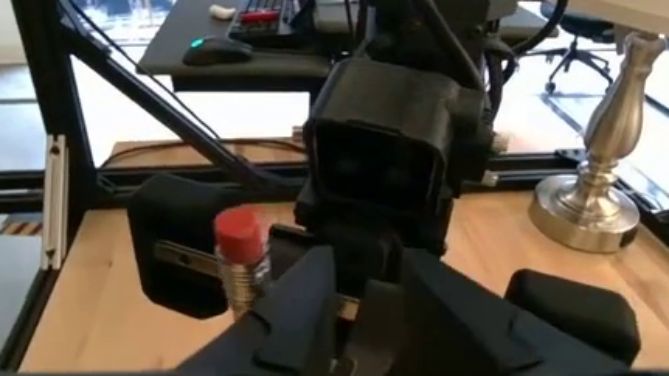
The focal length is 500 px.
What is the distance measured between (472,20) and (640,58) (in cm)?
43.6

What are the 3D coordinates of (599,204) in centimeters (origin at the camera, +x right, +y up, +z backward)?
(32.8, -2.0, -62.8)

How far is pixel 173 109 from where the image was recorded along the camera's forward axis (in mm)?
595

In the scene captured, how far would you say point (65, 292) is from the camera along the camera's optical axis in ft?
1.69

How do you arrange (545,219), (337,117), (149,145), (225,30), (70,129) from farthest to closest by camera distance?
1. (225,30)
2. (149,145)
3. (545,219)
4. (70,129)
5. (337,117)

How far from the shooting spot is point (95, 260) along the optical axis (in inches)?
21.96

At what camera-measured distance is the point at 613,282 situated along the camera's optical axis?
57.6 centimetres

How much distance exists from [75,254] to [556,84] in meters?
3.51

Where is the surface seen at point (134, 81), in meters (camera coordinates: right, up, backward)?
(-0.230, 0.122, -0.569)

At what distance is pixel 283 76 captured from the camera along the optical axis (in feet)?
3.04

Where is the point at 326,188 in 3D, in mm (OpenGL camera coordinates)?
(-3, 0, -193)

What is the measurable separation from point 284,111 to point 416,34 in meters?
0.72

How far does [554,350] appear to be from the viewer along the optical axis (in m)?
0.07

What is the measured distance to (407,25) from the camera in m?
0.21

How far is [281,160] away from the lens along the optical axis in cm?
76.2

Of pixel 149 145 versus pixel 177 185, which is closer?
pixel 177 185

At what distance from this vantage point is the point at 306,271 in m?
0.09

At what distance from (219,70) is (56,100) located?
391 millimetres

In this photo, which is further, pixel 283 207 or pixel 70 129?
pixel 283 207

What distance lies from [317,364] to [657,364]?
530mm

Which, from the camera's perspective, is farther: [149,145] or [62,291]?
[149,145]

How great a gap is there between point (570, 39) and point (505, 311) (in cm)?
402.6

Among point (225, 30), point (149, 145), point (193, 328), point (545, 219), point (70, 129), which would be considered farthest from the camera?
point (225, 30)
